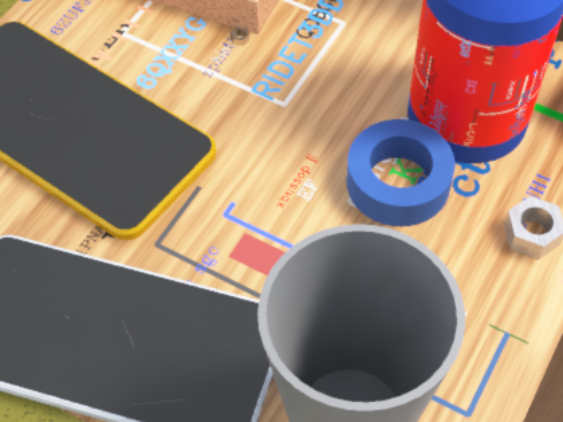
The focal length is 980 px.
What's the distance to the cup at pixel 358,342 from the camera position? I need it in inches. A rough figure will do. Spell it out.
seventeen inches
Compute the depth of pixel 145,338 in camera coordinates. I need it in inches. A rough figure will do. Spell it out.
eighteen inches
Which is nearer to the camera, would you say: pixel 376,269 or the nut at pixel 539,216?
pixel 376,269
How far from the nut at pixel 539,216 is the cup at pixel 358,342? I need it in inches. A rough figure will do. Spell it out.
five inches
